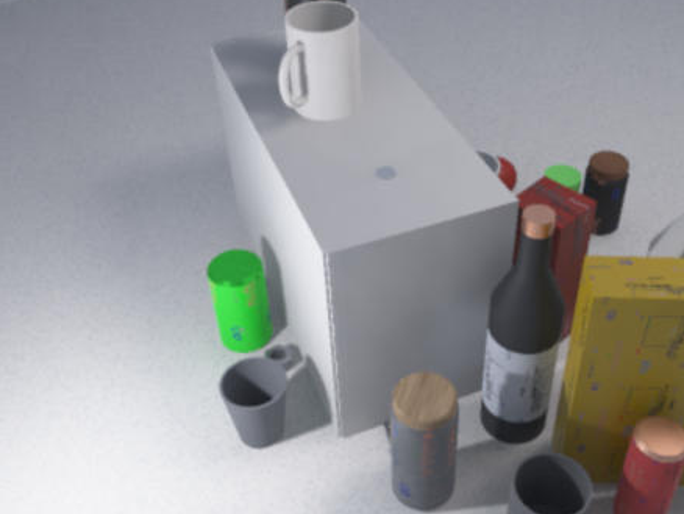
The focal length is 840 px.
1. dist the mug at pixel (552, 497) to the jar at pixel (423, 441)?
[A] 27 cm
[B] 17 cm
B
2. how far apart pixel (608, 224) and the box at pixel (681, 358)
[A] 91 cm
[B] 45 cm
B
3. The mug at pixel (552, 497) is how far from the camera?
[A] 40 cm
[B] 86 cm
[C] 392 cm
[D] 184 cm
B
4. From where this photo was taken, how far away is the jar at pixel (423, 441)?
[A] 39 cm
[B] 80 cm
[C] 113 cm
[D] 56 cm
B
5. How much deeper does pixel (7, 103) sit in the image than pixel (636, 475)?
[A] 76 cm
[B] 36 cm
A
6. How far is pixel (636, 475) away from pixel (569, 438)?
[A] 13 cm
[B] 8 cm
B
7. distance from camera to the box at pixel (681, 358)?
[A] 47 cm
[B] 29 cm
[C] 75 cm
C
8. Give the depth of pixel (377, 322) relative to the camera.
[A] 42 cm
[B] 60 cm
[C] 123 cm
[D] 86 cm
D
